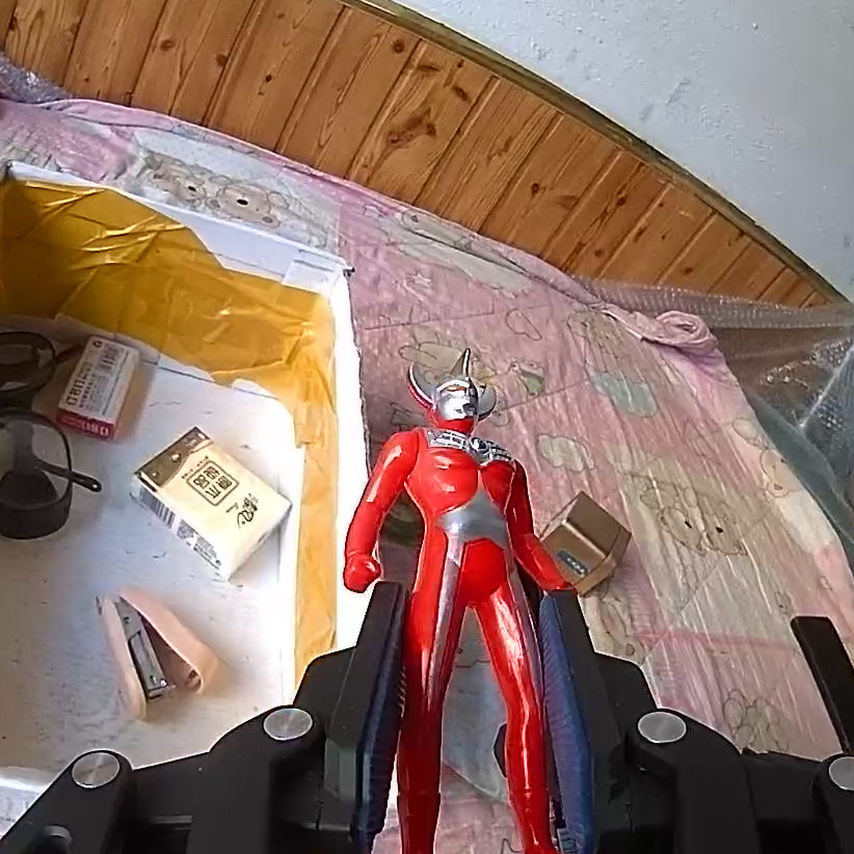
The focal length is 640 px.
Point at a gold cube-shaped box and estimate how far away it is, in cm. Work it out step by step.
Location: (586, 558)
Edge pixels: (557, 515), (614, 572)
Apparent size = sqrt((614 - 557)**2 + (572 - 515)**2) = 81 px
Actual size ~ 5.8 cm
Distance = focal length * actual size / apparent size = 640 * 5.8 / 81 = 45.8 cm
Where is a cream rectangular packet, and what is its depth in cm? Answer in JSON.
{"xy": [215, 501], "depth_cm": 32.2}
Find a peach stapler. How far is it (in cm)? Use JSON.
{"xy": [155, 651], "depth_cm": 25.9}
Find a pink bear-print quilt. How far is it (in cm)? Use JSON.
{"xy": [693, 462], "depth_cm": 71.5}
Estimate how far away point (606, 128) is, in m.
0.702
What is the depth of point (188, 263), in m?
0.343
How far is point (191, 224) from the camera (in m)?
0.324
